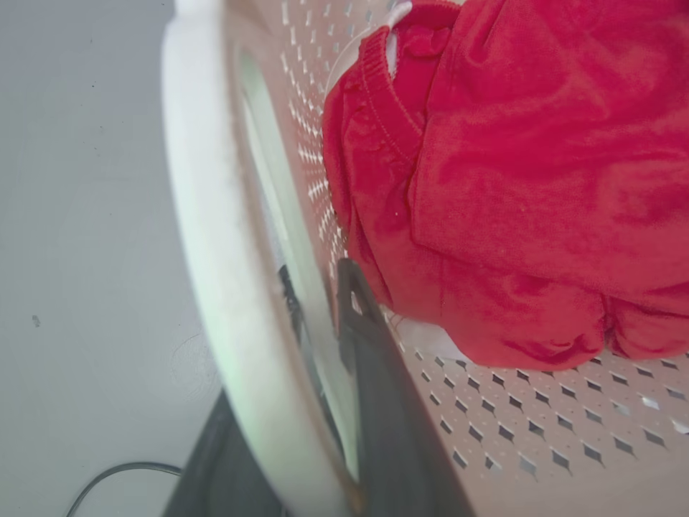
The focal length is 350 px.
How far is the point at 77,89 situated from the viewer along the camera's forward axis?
36.9 centimetres

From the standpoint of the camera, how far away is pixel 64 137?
37.5 cm

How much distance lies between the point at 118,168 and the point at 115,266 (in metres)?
0.112

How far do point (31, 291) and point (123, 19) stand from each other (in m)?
0.333

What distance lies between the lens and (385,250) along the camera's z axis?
0.763ft

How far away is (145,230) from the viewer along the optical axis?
38.5cm

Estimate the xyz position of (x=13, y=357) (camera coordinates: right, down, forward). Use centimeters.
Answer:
(-40.6, 12.3, 40.1)

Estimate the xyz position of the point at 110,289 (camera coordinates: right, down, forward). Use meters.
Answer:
(-0.272, 0.036, 0.391)

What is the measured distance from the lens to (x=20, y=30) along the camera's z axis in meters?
0.360

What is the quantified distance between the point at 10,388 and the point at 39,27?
432mm

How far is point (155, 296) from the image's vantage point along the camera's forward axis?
38.8cm

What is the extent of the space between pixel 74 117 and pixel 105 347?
268 mm

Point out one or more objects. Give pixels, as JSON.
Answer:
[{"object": "crumpled red garment", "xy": [552, 179]}, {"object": "holed wall", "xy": [552, 423]}]

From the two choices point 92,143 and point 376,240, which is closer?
point 376,240

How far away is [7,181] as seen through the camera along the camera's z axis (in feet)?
1.249

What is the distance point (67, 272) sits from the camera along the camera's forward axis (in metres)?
0.392

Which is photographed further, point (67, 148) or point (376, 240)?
point (67, 148)
